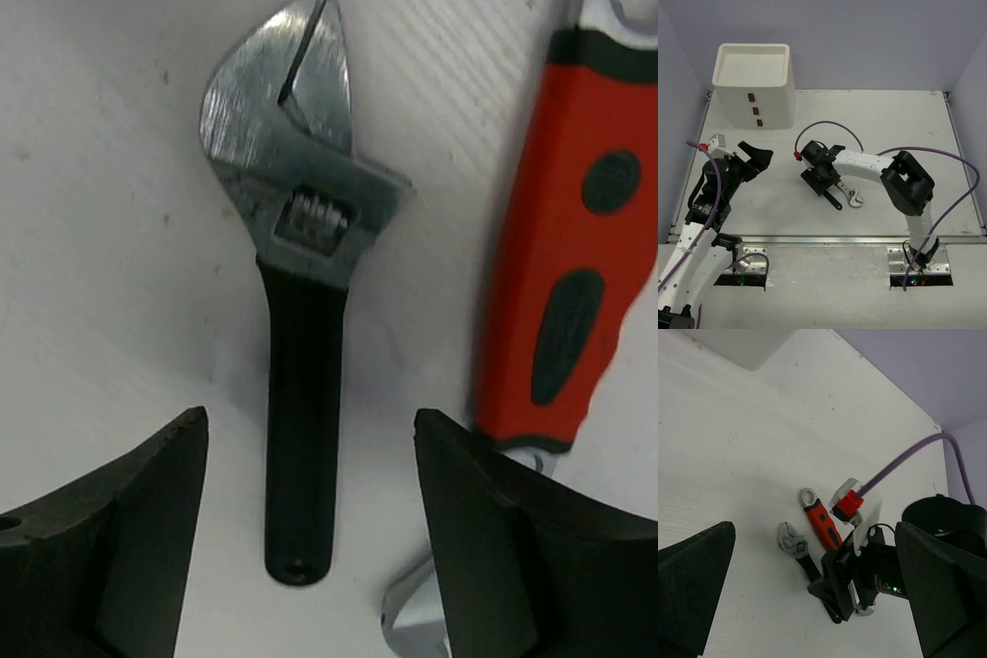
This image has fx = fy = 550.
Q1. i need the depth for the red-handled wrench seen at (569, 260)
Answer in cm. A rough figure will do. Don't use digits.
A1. Thirteen centimetres.

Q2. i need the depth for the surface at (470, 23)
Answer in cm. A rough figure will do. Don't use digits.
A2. Eleven centimetres.

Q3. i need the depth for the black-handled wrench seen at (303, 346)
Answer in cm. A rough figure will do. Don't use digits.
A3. Fifteen centimetres.

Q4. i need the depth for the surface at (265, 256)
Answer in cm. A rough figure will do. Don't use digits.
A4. Thirteen centimetres.

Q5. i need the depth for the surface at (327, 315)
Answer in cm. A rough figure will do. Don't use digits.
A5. Fourteen centimetres.

